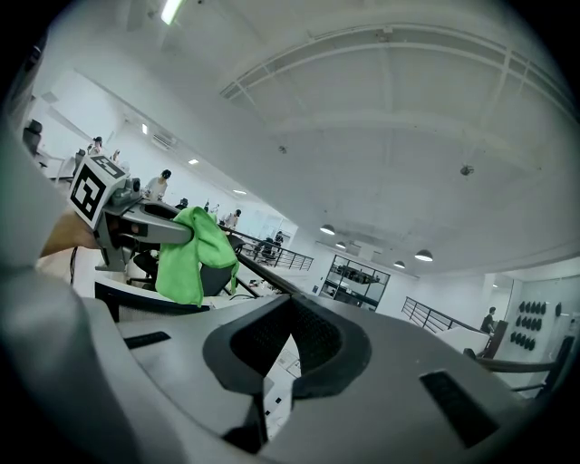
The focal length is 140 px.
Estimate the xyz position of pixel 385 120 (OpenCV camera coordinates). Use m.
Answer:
(1.565, -1.786, 1.661)

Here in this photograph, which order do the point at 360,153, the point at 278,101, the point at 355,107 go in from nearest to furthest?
the point at 355,107, the point at 278,101, the point at 360,153

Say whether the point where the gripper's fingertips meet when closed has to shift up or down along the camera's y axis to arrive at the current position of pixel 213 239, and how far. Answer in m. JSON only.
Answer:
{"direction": "up", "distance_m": 0.035}

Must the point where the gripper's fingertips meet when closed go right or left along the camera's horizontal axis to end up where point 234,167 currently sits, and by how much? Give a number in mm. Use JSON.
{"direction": "left", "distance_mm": 1381}

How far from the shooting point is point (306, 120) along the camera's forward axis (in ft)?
7.912

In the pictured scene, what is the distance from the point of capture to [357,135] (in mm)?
2261

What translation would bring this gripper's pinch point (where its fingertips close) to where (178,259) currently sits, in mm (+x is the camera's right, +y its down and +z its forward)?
(-162, -6, 62)

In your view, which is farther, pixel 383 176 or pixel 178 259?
pixel 383 176

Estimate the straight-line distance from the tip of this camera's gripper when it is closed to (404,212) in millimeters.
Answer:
4968

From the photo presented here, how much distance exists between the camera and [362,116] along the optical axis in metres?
1.813

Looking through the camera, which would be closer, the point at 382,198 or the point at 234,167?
the point at 234,167

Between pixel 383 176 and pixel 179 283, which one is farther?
pixel 383 176

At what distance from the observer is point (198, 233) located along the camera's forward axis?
19.1 centimetres

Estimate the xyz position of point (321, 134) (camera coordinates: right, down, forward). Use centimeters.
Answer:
(65.4, -205.5, 263.1)

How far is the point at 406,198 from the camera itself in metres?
3.060

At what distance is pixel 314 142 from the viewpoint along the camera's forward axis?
2928 millimetres

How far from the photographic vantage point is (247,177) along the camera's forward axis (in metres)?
3.447

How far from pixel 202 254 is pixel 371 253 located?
707.8 centimetres

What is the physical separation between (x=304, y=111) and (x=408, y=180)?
2.775 metres

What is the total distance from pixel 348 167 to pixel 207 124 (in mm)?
3406

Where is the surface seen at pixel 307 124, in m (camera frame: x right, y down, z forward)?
(0.345, -2.196, 2.489)

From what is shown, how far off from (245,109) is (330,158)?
2.388 metres

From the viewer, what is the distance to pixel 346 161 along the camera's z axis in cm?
306.4

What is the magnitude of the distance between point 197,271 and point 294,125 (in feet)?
11.187

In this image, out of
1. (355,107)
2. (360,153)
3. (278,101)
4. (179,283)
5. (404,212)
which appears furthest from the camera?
(404,212)

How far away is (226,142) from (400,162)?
381.7 centimetres

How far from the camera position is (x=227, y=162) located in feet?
9.423
